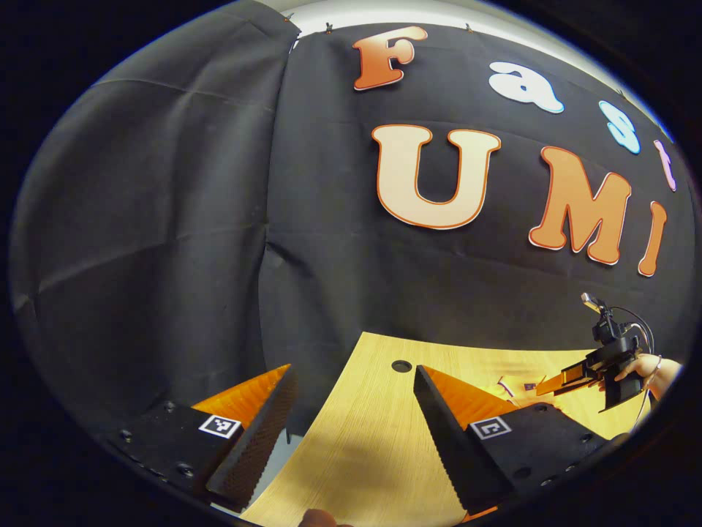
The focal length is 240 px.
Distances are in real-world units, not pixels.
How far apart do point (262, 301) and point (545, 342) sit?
943mm

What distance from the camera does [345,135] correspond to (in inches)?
22.57

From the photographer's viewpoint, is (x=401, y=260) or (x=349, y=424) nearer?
(x=349, y=424)

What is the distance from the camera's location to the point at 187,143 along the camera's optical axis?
350mm

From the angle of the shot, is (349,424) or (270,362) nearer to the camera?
(349,424)

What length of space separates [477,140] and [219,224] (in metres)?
0.667

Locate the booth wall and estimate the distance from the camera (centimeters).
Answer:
[167, 219], 35.9 centimeters

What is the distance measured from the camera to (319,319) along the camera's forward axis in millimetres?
693

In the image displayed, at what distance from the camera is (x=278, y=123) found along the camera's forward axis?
534 mm

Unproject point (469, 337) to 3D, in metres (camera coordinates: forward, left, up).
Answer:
(0.641, -0.377, -0.264)

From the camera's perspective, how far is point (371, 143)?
0.576 metres

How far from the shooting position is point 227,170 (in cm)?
45.5

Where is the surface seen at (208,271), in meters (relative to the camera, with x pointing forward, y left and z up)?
(0.456, 0.322, -0.019)

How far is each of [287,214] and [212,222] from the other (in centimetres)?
21.2

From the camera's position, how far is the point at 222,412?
0.255 feet

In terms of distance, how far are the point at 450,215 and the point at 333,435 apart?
62.5 cm

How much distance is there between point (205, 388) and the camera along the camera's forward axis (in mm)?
438

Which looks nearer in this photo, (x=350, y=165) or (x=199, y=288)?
(x=199, y=288)
